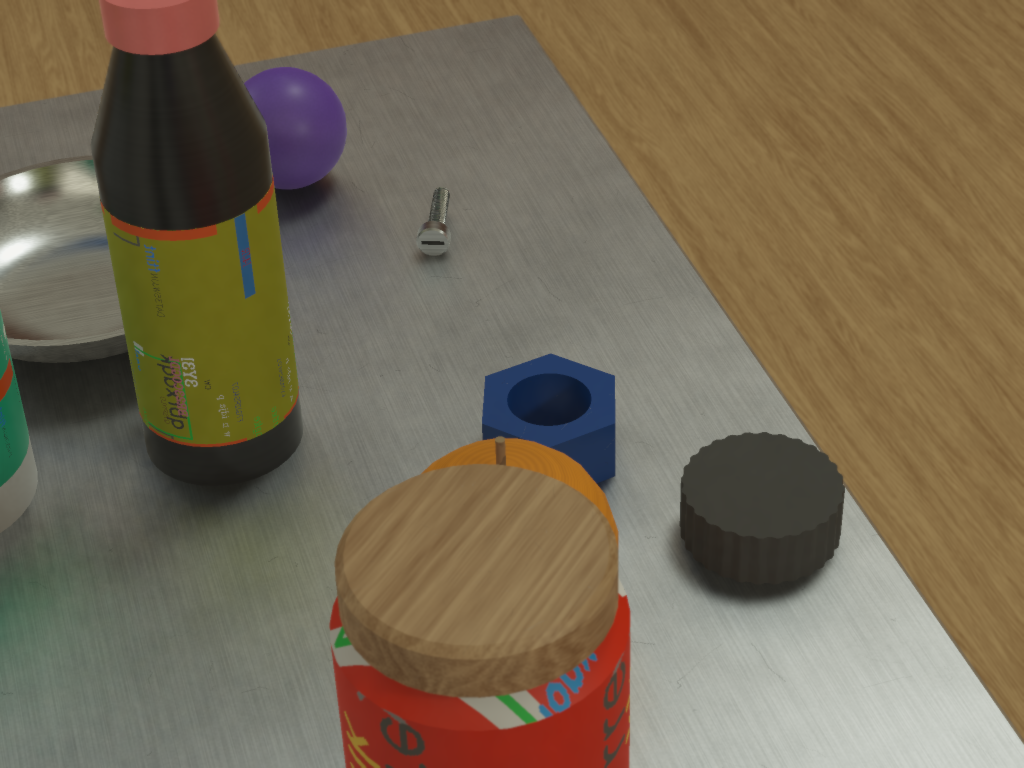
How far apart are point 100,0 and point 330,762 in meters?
0.203

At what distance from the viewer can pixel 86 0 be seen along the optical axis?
252.0 cm

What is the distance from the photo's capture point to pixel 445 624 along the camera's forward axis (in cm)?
41.0

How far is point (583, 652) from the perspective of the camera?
0.417 metres

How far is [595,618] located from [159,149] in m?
0.192

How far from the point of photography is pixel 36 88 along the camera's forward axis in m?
2.349

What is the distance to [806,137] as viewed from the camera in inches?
87.01

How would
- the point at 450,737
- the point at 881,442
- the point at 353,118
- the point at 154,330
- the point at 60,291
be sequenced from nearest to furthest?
1. the point at 450,737
2. the point at 154,330
3. the point at 60,291
4. the point at 353,118
5. the point at 881,442

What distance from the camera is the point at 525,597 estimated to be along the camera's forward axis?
0.415m

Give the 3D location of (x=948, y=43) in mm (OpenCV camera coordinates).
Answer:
(510, -398, 2365)

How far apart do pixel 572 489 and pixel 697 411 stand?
181 mm

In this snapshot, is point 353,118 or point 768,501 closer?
point 768,501

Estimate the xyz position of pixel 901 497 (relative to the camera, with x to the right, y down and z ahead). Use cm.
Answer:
(33.5, 9.8, 174.0)

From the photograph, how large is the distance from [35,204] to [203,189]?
0.588ft

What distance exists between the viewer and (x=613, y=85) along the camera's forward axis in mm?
2312

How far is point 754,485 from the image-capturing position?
0.563 metres

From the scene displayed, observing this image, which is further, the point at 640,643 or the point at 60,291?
the point at 60,291

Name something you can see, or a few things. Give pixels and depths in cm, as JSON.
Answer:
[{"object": "bolt", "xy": [435, 227], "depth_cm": 68.0}, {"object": "bottle", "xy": [195, 246], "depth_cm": 54.4}]
